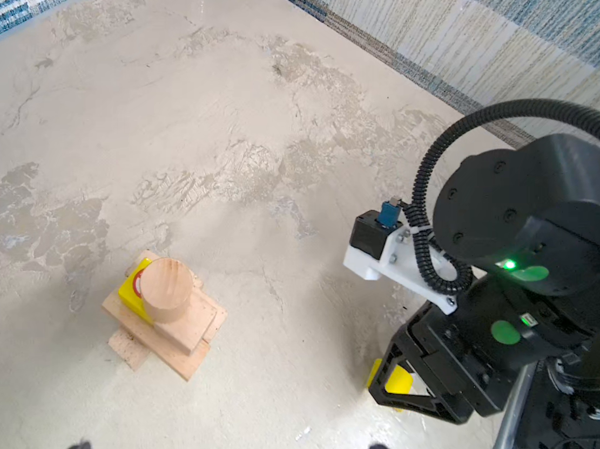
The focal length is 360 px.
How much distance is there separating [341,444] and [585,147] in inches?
10.66

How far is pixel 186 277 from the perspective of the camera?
0.658 ft

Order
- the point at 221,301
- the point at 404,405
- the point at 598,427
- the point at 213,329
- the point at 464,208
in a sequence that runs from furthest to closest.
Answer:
1. the point at 598,427
2. the point at 221,301
3. the point at 404,405
4. the point at 213,329
5. the point at 464,208

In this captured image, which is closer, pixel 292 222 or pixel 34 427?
pixel 34 427

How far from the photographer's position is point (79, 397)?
27.8 centimetres

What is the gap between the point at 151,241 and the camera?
1.168 ft

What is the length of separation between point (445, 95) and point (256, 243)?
432 millimetres

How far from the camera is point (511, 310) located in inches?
10.12

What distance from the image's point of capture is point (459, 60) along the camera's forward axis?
60.1 cm

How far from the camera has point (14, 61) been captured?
1.316 ft

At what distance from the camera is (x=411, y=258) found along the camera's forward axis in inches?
12.26

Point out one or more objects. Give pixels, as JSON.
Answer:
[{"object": "red-marked yellow cube", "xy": [131, 293]}]

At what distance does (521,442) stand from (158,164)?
443 millimetres

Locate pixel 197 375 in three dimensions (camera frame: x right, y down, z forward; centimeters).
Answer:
(-9.5, 12.7, 31.6)

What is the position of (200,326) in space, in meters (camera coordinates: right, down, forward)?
(-0.064, 0.060, 0.220)

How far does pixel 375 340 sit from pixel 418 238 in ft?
0.441

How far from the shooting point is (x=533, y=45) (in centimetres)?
54.5

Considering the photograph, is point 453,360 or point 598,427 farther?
point 598,427
